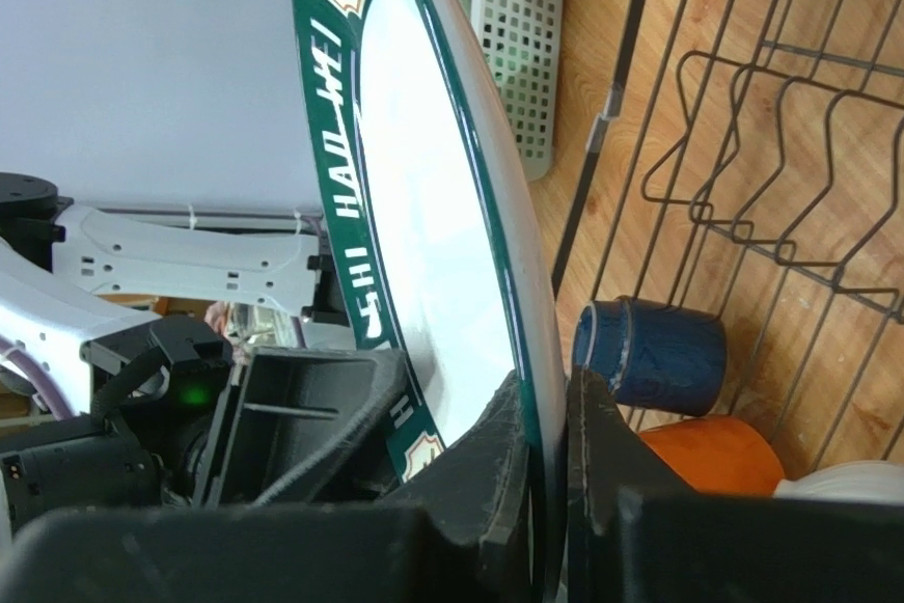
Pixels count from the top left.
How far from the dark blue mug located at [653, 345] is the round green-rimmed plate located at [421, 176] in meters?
0.233
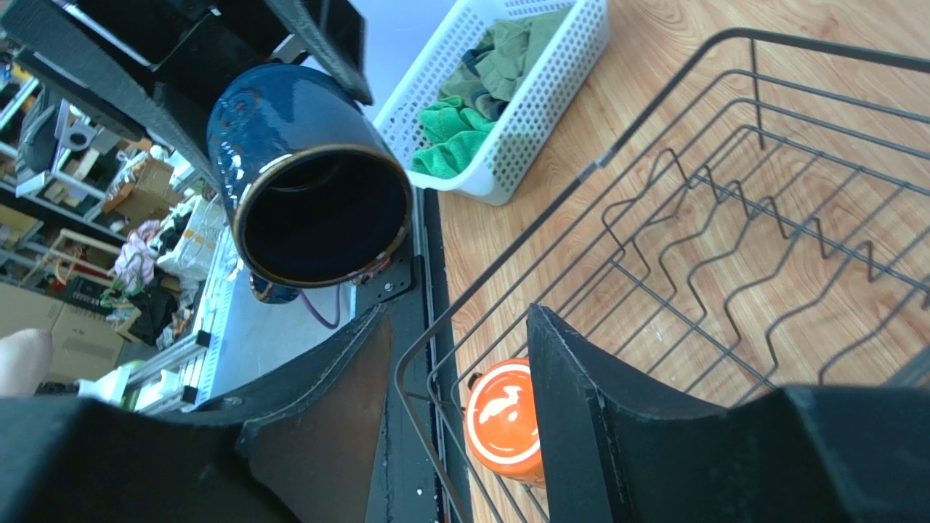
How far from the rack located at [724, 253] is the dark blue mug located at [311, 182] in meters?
0.362
